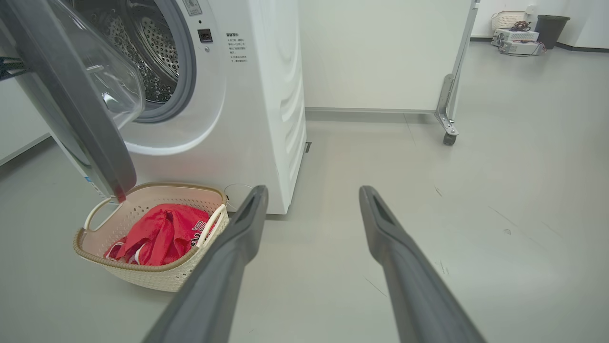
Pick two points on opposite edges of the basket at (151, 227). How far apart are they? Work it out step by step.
True size ≈ 24.6 cm
Edge pixels: (119, 277), (181, 184)
Size in the image = √((181 - 119)² + (277 - 184)²) = 112 px
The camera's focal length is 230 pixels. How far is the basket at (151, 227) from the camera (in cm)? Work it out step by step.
Distance from the camera = focal length × true size / size in the image = 230 × 24.6 / 112 = 50.5 cm
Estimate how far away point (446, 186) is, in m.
0.759
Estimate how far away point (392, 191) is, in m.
0.765
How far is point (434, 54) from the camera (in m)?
0.910
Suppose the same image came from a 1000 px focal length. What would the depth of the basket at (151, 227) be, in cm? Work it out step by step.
Distance from the camera = focal length × true size / size in the image = 1000 × 24.6 / 112 = 219.6 cm
